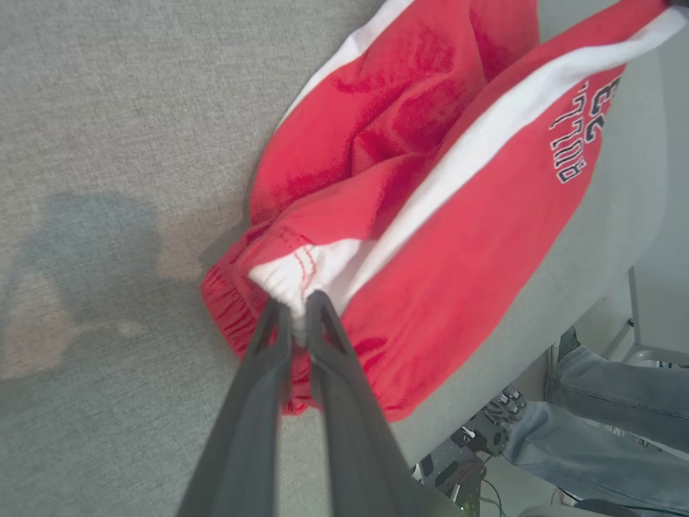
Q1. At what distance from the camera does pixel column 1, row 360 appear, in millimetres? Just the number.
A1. 107

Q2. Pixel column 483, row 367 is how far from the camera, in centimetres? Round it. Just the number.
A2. 30

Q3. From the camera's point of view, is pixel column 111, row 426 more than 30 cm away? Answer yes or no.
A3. No.

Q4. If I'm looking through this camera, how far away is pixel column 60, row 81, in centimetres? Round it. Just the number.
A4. 12

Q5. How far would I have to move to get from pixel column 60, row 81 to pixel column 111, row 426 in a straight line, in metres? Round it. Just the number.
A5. 0.14

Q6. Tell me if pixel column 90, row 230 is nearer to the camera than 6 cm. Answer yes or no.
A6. No.

